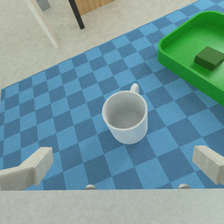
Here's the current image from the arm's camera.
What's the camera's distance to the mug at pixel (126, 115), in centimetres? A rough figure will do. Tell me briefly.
Depth: 33 cm.
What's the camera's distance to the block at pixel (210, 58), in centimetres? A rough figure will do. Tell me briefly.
Depth: 33 cm.
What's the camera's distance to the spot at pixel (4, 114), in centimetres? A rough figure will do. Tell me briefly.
Depth: 41 cm.
